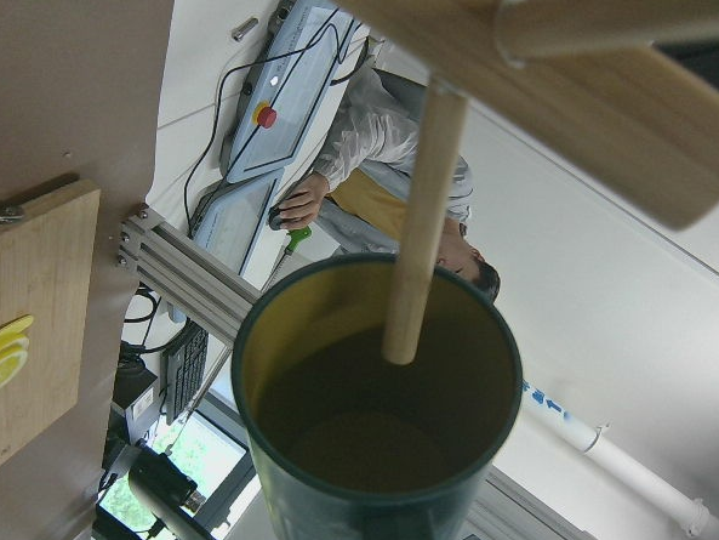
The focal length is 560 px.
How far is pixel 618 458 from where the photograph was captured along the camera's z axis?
251.8cm

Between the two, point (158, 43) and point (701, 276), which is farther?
point (701, 276)

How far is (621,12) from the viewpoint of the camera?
2.70 inches

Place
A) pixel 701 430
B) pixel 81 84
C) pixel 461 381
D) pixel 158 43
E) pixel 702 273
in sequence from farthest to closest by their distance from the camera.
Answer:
pixel 701 430 → pixel 702 273 → pixel 158 43 → pixel 81 84 → pixel 461 381

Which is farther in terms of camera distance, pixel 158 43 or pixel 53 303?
pixel 53 303

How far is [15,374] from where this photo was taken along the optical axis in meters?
0.472

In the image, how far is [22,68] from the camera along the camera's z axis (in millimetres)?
322

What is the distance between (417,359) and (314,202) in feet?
3.657

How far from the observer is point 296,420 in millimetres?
209

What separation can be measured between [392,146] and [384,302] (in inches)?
51.67

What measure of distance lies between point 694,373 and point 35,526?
98.91 inches

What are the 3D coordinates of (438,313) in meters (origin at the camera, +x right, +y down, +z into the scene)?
(0.025, 0.014, 0.181)

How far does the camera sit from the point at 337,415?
0.220m

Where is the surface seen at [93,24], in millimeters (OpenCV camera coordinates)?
(-163, -151, 348)

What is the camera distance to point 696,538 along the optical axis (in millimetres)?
2544

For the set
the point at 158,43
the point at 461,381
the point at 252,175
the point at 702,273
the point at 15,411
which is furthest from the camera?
the point at 702,273

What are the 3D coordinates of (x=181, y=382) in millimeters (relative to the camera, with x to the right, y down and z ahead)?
(-420, 266, 1330)

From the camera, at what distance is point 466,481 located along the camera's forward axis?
5.24 inches

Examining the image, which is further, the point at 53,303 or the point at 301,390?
the point at 53,303

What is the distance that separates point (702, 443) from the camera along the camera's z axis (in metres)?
2.547

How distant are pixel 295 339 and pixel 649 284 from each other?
98.16 inches

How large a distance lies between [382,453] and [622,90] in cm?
15.2

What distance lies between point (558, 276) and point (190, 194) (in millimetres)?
2009
